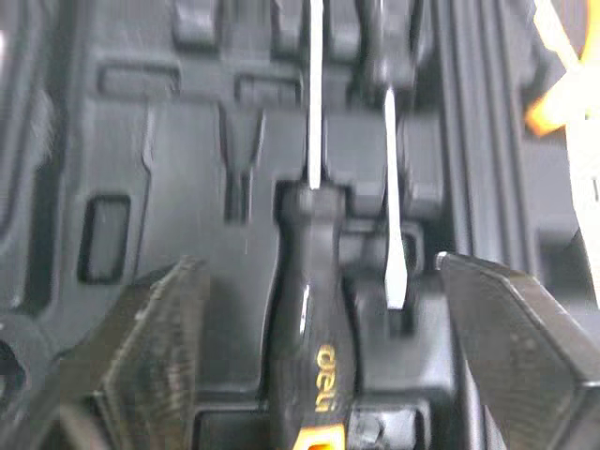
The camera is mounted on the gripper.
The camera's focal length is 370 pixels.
### What distance separates the black-handled screwdriver seen at [311, 360] from the camera (m)?
0.103

### Pick the nearer of the spot at pixel [145, 289] and the spot at pixel [111, 81].
spot at pixel [145, 289]

### Straight-line distance, the black-handled screwdriver seen at [311, 360] to the spot at pixel [111, 81] (m)?
0.114

### ok so the spot at pixel [53, 156] and the spot at pixel [505, 341], which one is further away from the camera in this shot
spot at pixel [53, 156]

### Please tell me the depth of the spot at pixel [503, 81] as seen from the camera. Measure in m.
0.130

